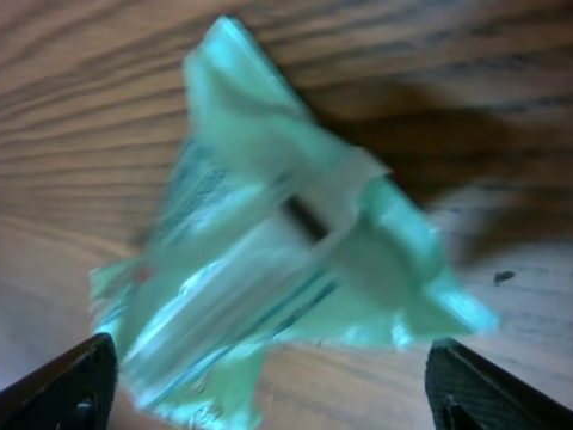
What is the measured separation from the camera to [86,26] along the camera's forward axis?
0.364 ft

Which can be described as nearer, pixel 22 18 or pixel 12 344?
pixel 22 18

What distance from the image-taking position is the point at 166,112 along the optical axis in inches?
4.58

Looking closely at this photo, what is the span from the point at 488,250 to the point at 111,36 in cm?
11.7

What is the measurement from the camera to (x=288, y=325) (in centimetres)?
8.1

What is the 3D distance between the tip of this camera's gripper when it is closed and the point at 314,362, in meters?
0.069

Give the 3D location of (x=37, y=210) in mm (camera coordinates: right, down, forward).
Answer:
(-126, -2, 189)

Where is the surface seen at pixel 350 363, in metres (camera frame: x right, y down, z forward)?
(0.024, 0.056, 0.147)

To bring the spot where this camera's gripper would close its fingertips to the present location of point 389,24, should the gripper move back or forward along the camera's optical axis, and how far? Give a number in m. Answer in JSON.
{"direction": "back", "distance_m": 0.017}

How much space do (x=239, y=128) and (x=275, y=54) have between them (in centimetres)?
2.0

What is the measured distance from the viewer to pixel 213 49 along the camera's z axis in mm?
95

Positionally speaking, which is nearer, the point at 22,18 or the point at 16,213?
the point at 22,18

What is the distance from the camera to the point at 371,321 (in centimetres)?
8.0

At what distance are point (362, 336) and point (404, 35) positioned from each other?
0.202ft

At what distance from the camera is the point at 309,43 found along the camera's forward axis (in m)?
0.087

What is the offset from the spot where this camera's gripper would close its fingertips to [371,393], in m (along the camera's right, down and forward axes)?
(0.038, 0.035, 0.057)

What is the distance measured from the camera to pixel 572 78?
0.071 m

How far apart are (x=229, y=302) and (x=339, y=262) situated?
2.5 centimetres

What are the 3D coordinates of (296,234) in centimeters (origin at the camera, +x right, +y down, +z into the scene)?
(0.2, 0.4, 7.7)

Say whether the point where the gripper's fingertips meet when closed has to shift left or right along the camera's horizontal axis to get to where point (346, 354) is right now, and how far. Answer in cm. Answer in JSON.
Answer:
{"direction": "right", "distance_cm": 2.7}

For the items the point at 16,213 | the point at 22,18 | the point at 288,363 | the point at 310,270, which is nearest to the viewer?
the point at 310,270

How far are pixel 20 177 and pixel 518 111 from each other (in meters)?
0.199

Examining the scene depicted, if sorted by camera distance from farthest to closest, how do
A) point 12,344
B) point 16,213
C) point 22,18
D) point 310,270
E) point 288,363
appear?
point 12,344 > point 16,213 > point 288,363 > point 22,18 > point 310,270

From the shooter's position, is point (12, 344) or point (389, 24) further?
point (12, 344)

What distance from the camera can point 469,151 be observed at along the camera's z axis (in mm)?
86

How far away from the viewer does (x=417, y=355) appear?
0.424ft

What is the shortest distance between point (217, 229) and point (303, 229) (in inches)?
0.80
